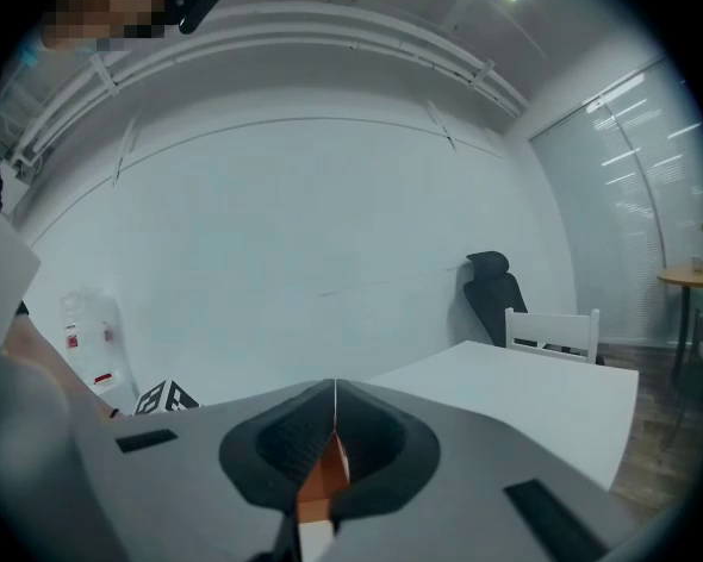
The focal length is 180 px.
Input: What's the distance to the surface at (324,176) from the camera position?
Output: The camera is 0.869 m from the surface at (324,176).
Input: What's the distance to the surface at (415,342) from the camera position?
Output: The camera is 0.888 m from the surface at (415,342).
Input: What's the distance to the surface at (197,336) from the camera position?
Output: The camera is 0.621 m from the surface at (197,336).
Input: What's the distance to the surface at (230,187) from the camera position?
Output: The camera is 0.733 m from the surface at (230,187).
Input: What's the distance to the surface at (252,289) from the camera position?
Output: The camera is 0.713 m from the surface at (252,289).
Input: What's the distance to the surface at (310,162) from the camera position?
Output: The camera is 0.859 m from the surface at (310,162).
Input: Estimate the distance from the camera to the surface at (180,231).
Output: It's 0.645 m away.
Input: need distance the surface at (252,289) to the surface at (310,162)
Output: About 0.723 m.
